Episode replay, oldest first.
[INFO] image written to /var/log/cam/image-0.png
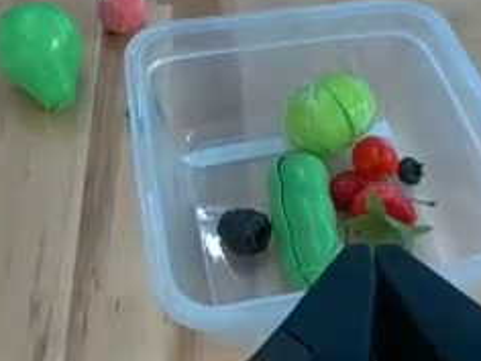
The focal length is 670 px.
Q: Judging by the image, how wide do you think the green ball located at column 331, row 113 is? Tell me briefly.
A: I'd say 2.1 inches.
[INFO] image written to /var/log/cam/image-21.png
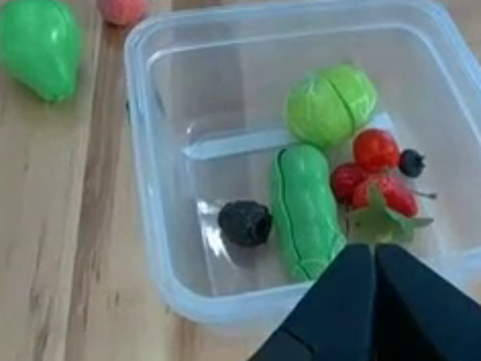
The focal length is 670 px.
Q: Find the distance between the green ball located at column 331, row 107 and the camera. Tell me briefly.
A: It's 14.0 inches away.
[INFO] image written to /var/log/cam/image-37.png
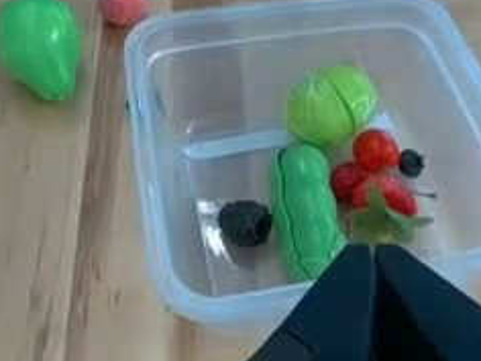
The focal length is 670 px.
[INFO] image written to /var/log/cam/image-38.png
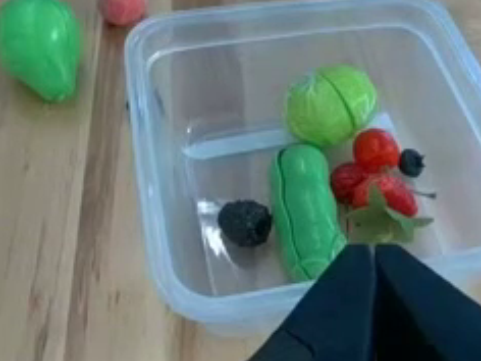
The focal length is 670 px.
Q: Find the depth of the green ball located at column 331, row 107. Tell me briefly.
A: 14.0 inches.
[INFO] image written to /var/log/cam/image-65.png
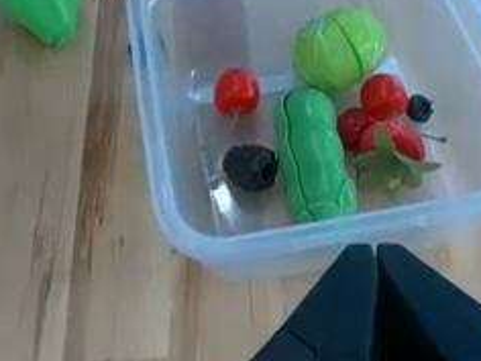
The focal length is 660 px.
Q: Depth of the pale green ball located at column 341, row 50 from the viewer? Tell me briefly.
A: Looks like 13.4 inches.
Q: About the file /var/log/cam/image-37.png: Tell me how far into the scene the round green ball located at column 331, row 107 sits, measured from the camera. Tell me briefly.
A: It's roughly 14.0 inches from the lens.
